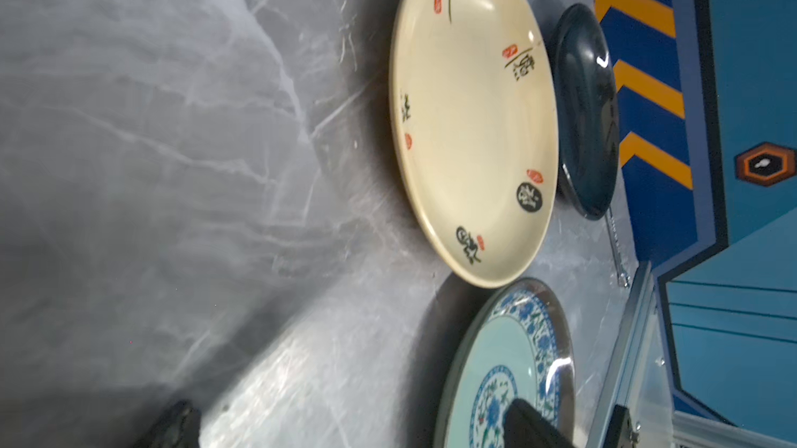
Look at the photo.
If the end effector should aim straight at the black plate near (584, 65), what in-plane move is needed in m? Reply in plain English.
You'd go 0.190 meters right and 0.060 meters up.
Distance the end effector must still advance to draw level with the cream plate near (473, 103) in m? Reply in plain English.
About 0.142 meters, forward only.
Check whether the cream plate near (473, 103) lies right of the TCP. True or false?
true
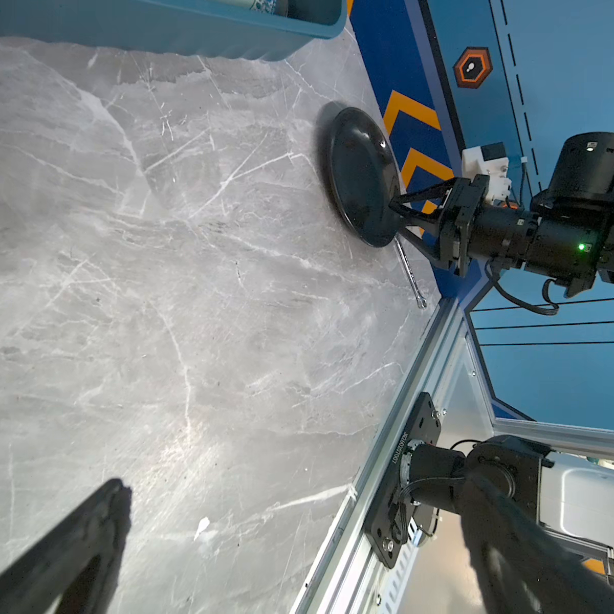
If the end effector should aim straight at the dark teal plastic bin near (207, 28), what in-plane move is needed in m? Reply in plain English.
You'd go 0.051 meters left and 0.133 meters up.
Distance the end effector must still advance to draw level with the round black plate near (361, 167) in m? Reply in plain English.
About 0.371 meters, forward only.
Check whether the round black plate lies right of the TCP. True or false?
true
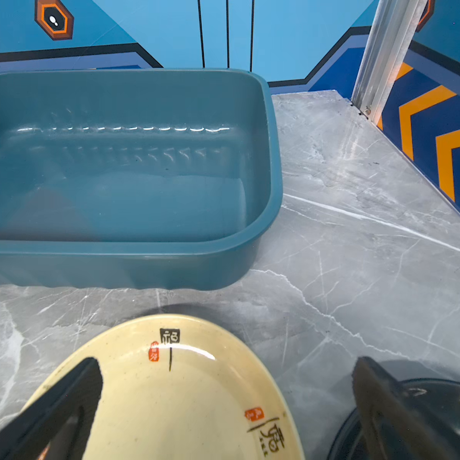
If the end effector should aim straight at the cream plate near (192, 400), what in-plane move is needed in m? Reply in plain English.
You'd go 0.019 meters left and 0.071 meters down.
Distance the end effector must still advance to draw level with the teal-blue plastic bin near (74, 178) in m? Reply in plain English.
About 0.215 meters, forward only.
Check whether the teal-blue plastic bin lies right of the TCP. True or false?
false
